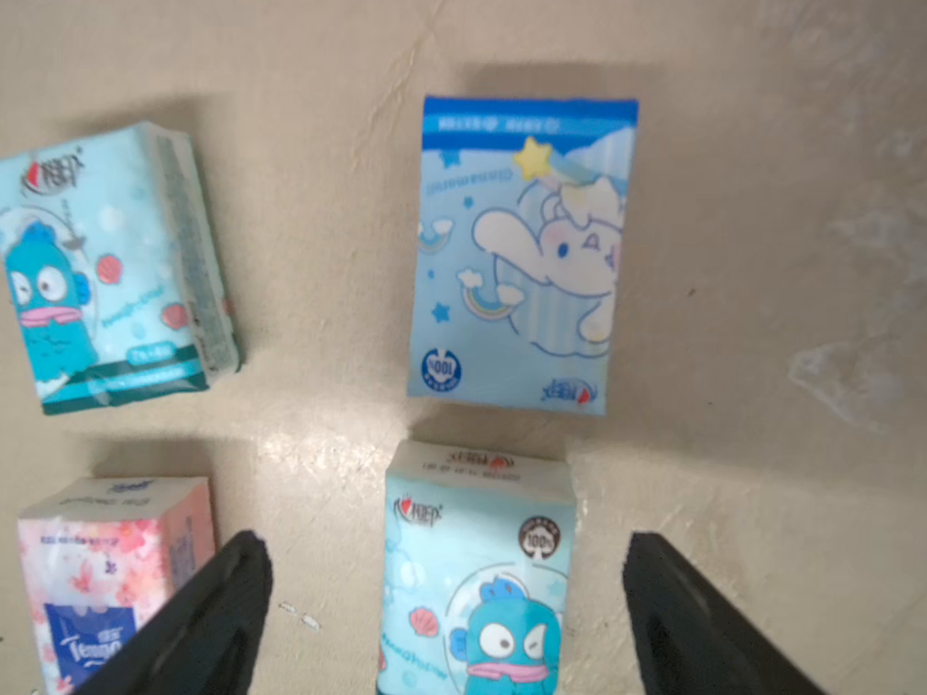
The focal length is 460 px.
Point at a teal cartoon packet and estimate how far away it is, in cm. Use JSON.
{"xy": [476, 577], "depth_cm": 12.5}
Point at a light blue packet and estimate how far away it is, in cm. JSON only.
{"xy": [519, 250], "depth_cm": 11.4}
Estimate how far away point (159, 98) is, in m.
0.15
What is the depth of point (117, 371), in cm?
13.5
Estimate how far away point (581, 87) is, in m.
0.14
